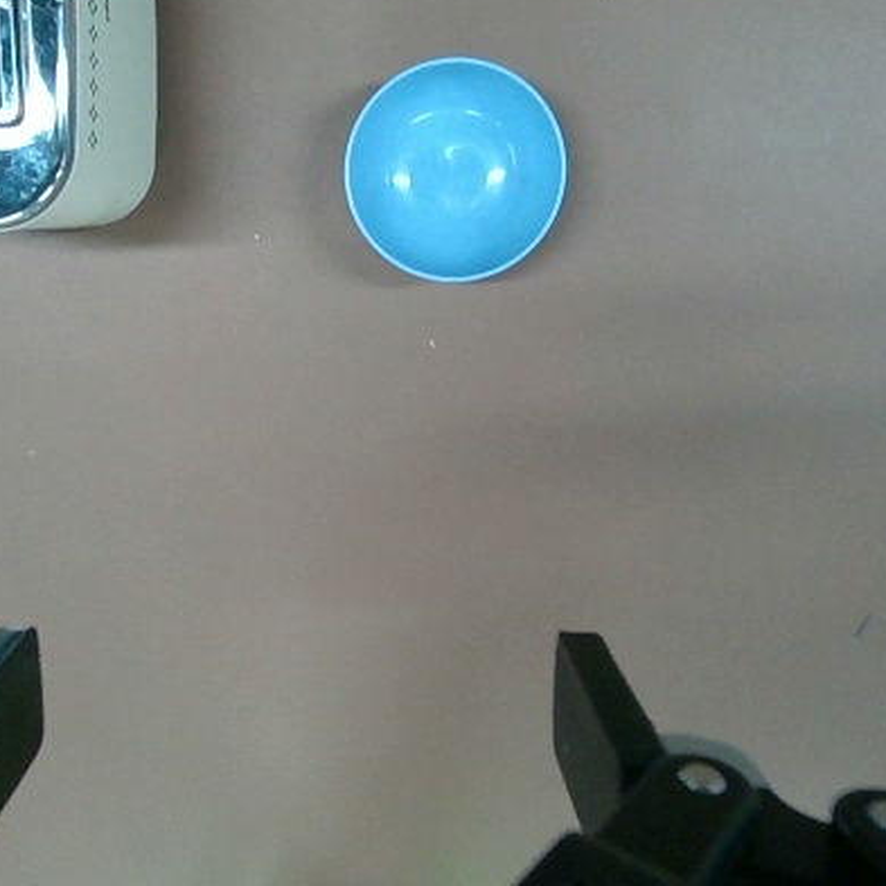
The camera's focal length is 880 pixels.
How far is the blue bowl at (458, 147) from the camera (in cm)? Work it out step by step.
True size ≈ 13.8 cm
Opposite edges: (455, 59), (455, 280)
Size in pixels = 280 − 59 = 221 px
Depth = focal length × true size ÷ size in pixels = 880 × 13.8 ÷ 221 = 55.0 cm
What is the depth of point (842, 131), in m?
0.572
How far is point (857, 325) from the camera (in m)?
0.592
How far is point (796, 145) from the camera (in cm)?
57.5
